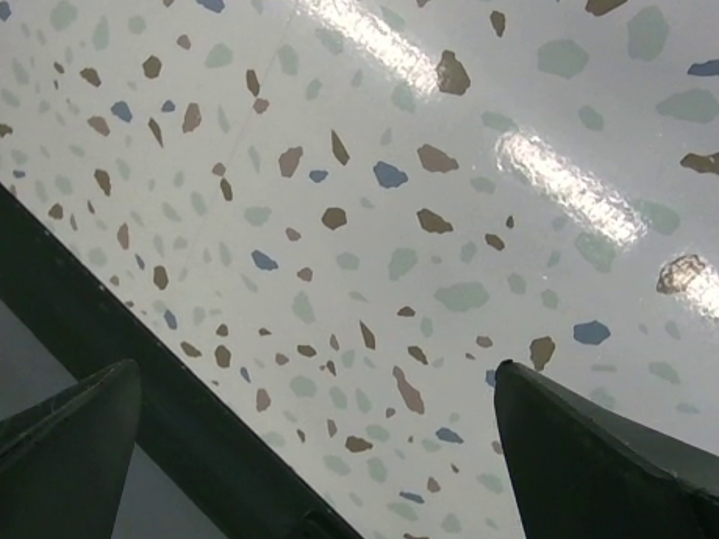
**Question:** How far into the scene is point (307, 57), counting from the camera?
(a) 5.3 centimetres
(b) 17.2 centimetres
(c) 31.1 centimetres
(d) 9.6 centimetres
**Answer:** (c)

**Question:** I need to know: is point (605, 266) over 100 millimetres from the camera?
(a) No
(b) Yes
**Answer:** (b)

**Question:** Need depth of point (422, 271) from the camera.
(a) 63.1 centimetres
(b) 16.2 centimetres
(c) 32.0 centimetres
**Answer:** (c)

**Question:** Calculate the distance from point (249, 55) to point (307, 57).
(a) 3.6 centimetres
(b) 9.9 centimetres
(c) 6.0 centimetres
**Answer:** (a)

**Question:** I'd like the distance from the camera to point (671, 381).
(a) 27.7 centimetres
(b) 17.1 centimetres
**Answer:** (a)

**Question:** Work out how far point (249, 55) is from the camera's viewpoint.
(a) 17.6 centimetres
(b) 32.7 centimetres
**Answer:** (b)

